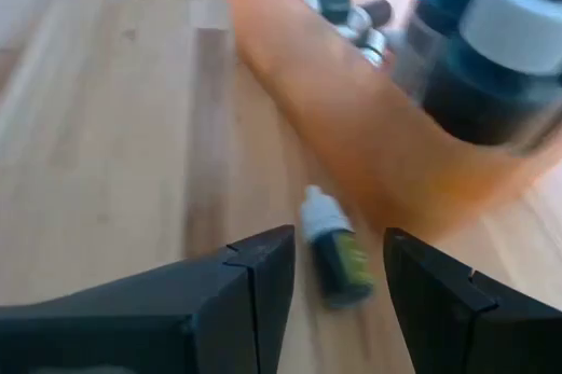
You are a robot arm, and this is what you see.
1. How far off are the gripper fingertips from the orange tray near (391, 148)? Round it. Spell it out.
four centimetres
